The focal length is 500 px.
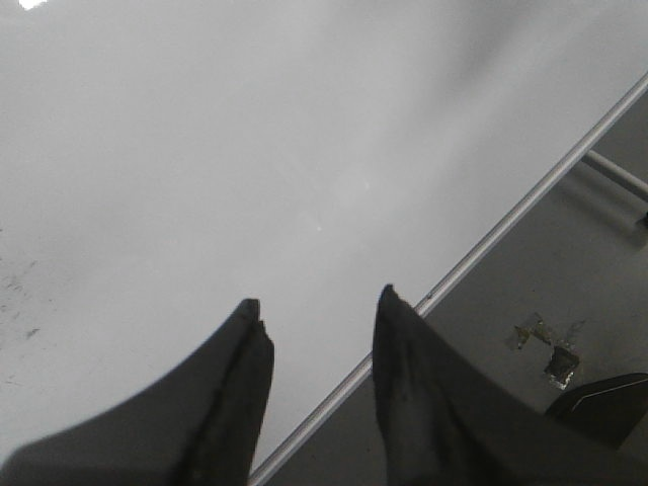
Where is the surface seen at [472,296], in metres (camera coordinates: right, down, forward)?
(0.340, 0.175, 1.149)

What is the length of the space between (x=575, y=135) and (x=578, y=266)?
0.77 metres

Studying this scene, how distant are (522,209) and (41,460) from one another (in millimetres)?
475

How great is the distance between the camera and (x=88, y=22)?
0.26 meters

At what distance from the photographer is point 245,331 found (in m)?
0.10

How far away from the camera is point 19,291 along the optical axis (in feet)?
0.91

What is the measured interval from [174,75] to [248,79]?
0.04 meters

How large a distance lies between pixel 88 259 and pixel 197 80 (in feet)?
0.40

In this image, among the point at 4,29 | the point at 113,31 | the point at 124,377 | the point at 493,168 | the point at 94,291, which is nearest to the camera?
the point at 4,29

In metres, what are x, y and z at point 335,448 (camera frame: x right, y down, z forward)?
(0.023, 0.478, 1.050)

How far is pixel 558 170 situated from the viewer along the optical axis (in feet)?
1.59

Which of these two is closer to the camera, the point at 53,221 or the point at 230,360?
the point at 230,360

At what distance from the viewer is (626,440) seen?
0.80 meters

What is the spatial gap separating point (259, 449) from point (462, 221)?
0.846 ft

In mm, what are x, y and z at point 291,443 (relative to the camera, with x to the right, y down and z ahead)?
(-28, 187, 418)

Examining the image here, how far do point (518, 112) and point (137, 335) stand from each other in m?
0.35

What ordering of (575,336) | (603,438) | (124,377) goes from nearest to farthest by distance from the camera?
(124,377) → (603,438) → (575,336)

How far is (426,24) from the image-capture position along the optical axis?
361mm

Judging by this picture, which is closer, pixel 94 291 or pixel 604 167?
pixel 94 291

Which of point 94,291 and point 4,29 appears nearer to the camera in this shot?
point 4,29

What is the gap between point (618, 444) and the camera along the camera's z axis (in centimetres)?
83.0

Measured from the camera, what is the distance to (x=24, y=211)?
26.7 cm

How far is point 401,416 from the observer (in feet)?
0.33
